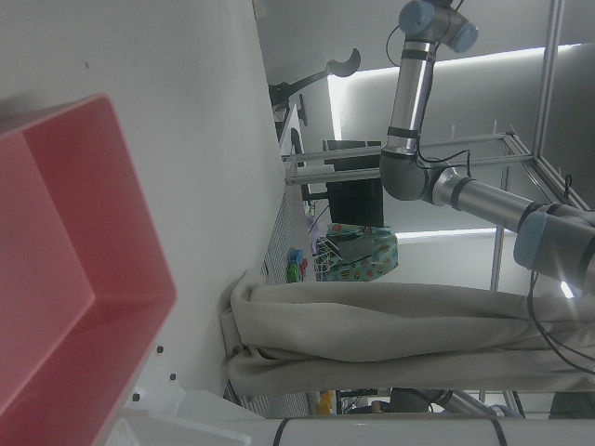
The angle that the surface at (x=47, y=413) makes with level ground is 88°.
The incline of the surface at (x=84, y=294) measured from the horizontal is 3°.
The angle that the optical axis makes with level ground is 10°.
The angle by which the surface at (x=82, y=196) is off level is 89°.
